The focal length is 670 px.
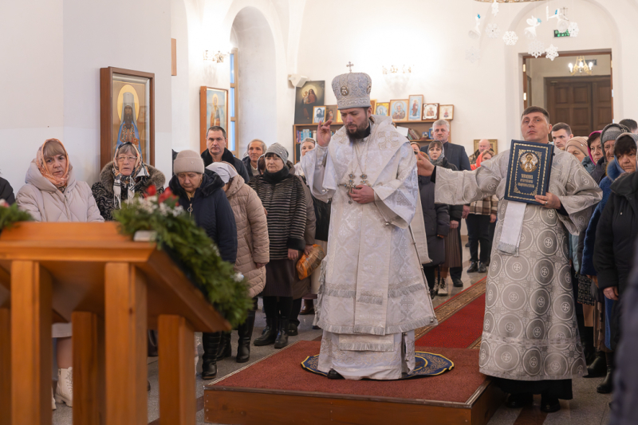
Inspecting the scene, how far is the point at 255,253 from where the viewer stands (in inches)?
193

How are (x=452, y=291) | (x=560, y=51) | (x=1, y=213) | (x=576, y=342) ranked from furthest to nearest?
1. (x=560, y=51)
2. (x=452, y=291)
3. (x=576, y=342)
4. (x=1, y=213)

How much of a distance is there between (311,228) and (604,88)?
13317 mm

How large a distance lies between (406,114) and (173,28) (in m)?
5.29

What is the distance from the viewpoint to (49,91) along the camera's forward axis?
4.68m

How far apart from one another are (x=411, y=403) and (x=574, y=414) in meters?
1.01

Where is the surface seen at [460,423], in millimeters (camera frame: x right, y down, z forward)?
(704, 1051, 3314)

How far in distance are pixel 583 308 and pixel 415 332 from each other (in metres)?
1.46

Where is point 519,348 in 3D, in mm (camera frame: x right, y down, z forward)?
(1117, 755, 3711)

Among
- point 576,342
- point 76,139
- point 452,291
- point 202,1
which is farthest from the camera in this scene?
point 202,1

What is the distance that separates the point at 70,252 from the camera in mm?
1539

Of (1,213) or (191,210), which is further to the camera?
(191,210)

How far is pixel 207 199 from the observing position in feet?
14.4

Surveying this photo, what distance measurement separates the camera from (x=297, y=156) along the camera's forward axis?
48.3ft

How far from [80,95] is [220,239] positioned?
1529mm

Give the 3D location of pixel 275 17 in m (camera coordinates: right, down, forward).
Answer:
(-0.89, -4.00, 13.70)

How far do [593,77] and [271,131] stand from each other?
8.33m

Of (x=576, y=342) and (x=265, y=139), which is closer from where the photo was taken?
(x=576, y=342)

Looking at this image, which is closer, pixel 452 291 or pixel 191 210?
pixel 191 210

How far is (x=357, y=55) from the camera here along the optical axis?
46.7 ft

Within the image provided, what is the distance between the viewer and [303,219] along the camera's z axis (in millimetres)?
5434

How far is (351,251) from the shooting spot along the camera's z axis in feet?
13.1

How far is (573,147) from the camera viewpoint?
5.73m
